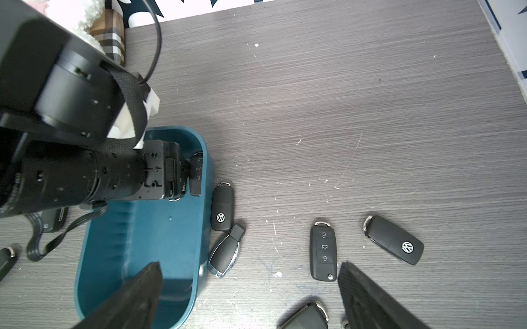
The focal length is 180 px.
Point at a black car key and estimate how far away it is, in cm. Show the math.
Position in the image: (196, 172)
Endpoints: (195, 153), (195, 195)
Size in pixels = 195 - 153 = 42 px
Real size ≈ 6.4 cm
Distance = focal length × real size / size in pixels = 180 × 6.4 / 42 = 27.4 cm
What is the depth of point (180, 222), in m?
0.300
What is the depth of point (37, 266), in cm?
33.1
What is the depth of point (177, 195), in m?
0.234
